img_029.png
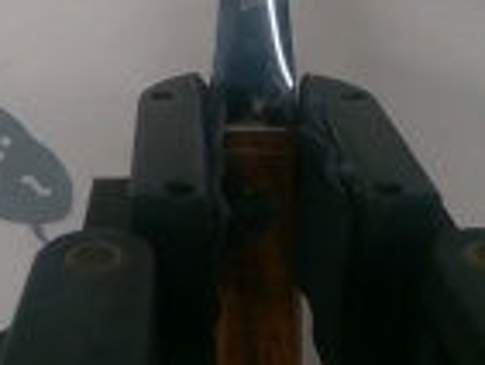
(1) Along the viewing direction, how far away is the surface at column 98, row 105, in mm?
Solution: Approximately 132 millimeters.
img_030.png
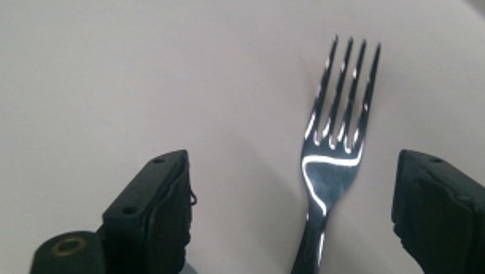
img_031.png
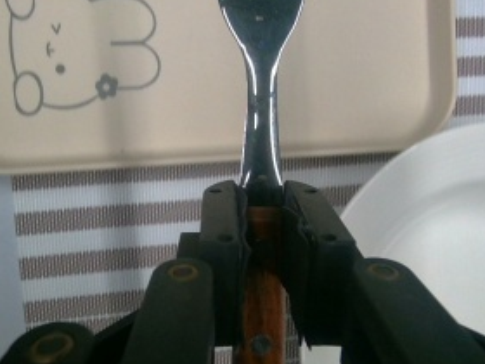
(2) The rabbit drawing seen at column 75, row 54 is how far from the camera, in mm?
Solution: Approximately 186 millimeters.
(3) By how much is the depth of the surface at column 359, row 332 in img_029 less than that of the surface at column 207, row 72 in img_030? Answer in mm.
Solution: 86 millimeters.
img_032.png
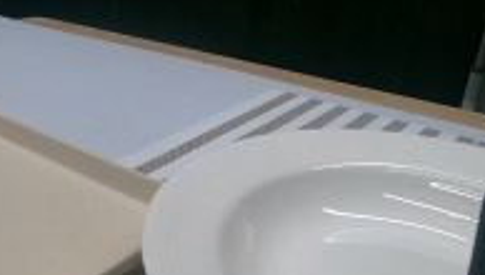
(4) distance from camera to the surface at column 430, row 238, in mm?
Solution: Approximately 259 millimeters.
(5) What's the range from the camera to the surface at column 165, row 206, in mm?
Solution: Approximately 219 millimeters.
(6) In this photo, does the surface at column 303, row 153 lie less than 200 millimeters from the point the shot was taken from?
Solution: Nope.
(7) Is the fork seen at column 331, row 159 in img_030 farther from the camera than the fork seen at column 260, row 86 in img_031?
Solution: Yep.
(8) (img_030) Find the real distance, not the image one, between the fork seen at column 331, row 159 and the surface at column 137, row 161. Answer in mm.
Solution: Approximately 86 millimeters.
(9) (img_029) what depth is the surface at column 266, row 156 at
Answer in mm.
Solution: Approximately 92 millimeters.
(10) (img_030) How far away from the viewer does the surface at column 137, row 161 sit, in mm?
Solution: Approximately 158 millimeters.
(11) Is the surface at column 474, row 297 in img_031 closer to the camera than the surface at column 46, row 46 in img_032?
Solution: Yep.
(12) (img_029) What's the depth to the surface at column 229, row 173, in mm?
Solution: Approximately 91 millimeters.
